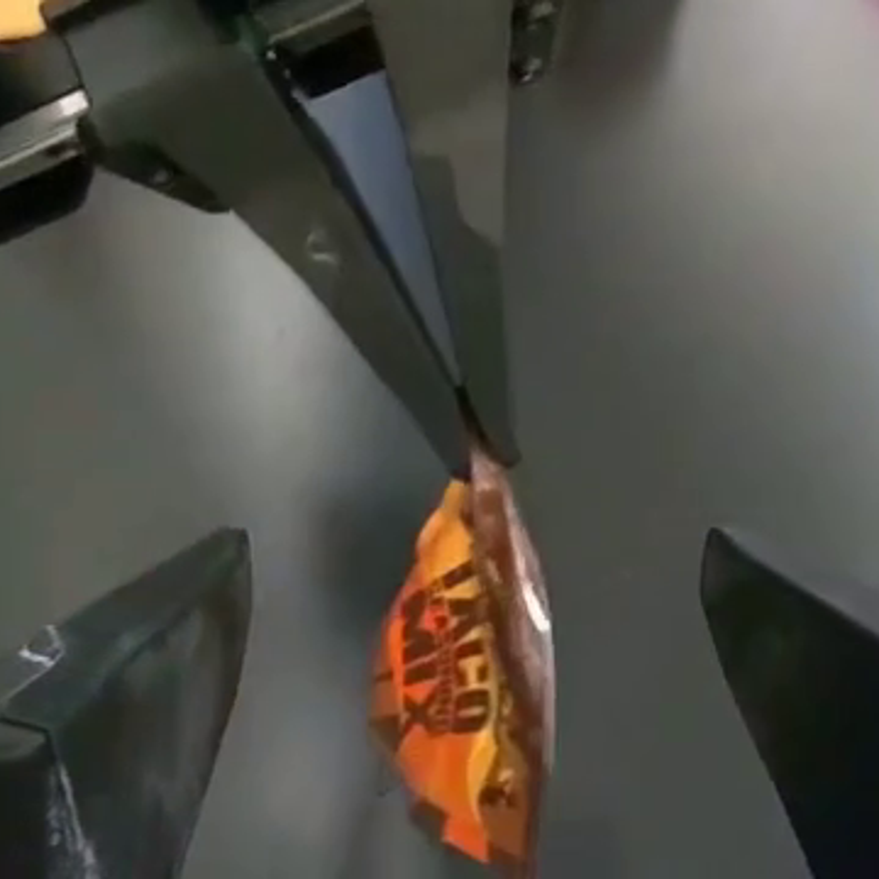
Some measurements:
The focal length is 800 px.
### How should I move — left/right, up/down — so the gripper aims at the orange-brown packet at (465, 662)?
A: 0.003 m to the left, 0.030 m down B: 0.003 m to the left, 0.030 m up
A

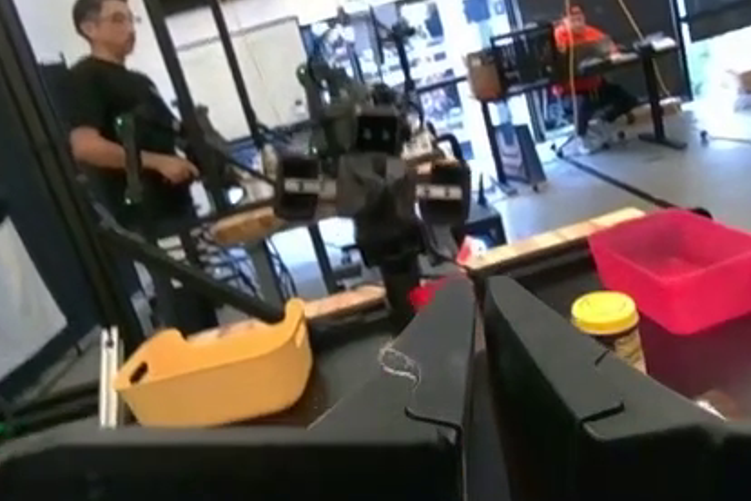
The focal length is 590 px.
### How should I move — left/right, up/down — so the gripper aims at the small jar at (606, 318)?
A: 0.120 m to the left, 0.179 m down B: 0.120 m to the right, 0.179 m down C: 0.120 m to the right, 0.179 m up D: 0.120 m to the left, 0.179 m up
B

